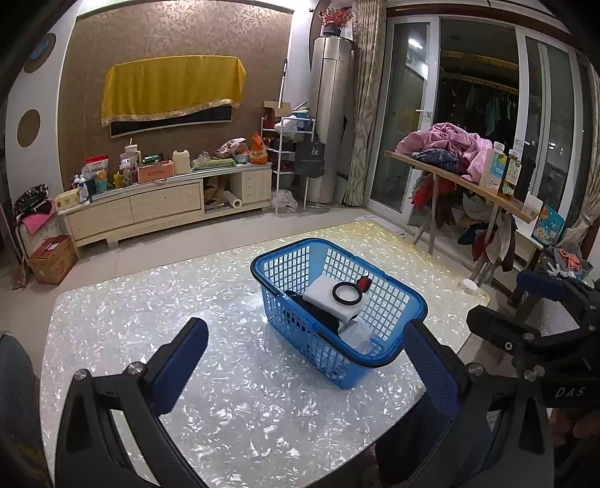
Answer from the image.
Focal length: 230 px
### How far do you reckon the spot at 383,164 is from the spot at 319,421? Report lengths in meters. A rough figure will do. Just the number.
2.41

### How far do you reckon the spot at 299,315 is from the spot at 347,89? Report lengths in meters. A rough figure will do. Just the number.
2.23

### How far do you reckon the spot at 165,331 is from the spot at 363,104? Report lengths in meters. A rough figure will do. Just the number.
2.26

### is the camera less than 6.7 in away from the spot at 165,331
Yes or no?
no

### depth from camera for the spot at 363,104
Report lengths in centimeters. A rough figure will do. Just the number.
180

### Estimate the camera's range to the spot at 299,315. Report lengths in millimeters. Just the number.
298

